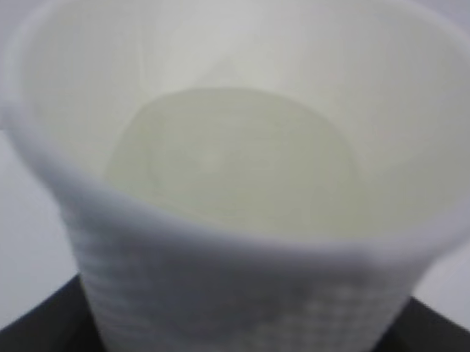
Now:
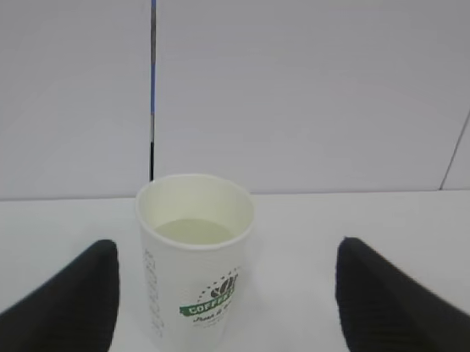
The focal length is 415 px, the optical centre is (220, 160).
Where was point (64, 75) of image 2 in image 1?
out of view
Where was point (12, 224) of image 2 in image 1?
out of view
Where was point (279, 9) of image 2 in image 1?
out of view
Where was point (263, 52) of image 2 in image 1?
out of view
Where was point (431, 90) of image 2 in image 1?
out of view
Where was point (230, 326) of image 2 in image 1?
out of view
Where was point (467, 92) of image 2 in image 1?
out of view
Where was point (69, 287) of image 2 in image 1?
on the gripper
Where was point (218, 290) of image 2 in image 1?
out of view
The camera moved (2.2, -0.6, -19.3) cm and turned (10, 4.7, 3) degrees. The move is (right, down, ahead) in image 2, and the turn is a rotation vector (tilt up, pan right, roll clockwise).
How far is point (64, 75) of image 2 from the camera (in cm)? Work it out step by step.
In image 1: out of view, so can't triangulate
Depth ≈ 43.1 cm
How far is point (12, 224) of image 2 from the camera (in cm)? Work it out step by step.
In image 1: out of view, so can't triangulate
Depth ≈ 43.9 cm
